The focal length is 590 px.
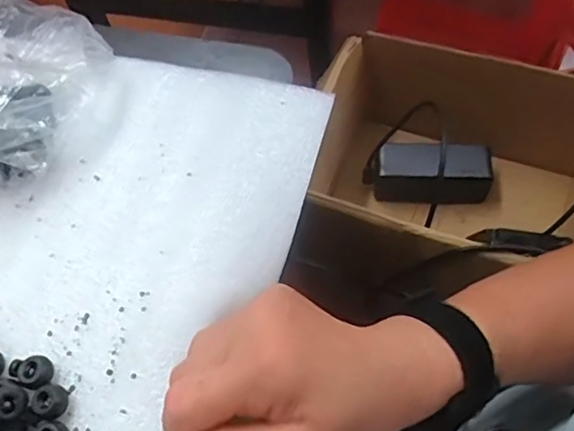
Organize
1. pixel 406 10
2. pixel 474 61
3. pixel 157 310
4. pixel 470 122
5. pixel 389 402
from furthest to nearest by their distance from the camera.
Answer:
pixel 406 10 > pixel 470 122 > pixel 474 61 > pixel 157 310 > pixel 389 402

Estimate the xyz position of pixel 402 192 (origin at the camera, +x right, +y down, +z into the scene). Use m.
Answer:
(0.134, -0.027, 0.679)

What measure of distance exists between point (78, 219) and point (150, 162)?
0.185 feet

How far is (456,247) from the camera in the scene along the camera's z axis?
0.511 m

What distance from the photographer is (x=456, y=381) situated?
0.296 meters

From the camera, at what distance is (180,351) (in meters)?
0.317

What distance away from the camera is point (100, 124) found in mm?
393

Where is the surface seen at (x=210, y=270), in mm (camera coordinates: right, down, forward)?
(-44, 32, 339)

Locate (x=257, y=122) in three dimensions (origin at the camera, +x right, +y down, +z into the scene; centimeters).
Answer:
(-1.9, -6.1, 38.3)

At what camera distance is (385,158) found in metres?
0.656

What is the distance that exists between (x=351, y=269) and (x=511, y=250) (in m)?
0.179

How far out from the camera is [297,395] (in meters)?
0.253

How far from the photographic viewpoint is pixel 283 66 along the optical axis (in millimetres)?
411

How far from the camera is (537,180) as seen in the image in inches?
27.27

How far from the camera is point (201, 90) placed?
395 millimetres

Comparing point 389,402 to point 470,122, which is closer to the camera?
point 389,402

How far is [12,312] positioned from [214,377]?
15.1cm

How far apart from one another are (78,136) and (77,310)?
0.123 metres

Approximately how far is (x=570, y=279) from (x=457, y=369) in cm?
10.7

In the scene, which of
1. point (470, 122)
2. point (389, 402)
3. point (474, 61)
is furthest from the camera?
point (470, 122)

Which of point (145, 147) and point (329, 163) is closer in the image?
point (145, 147)

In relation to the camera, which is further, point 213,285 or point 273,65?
point 273,65

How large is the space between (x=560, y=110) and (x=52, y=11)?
50.9 cm
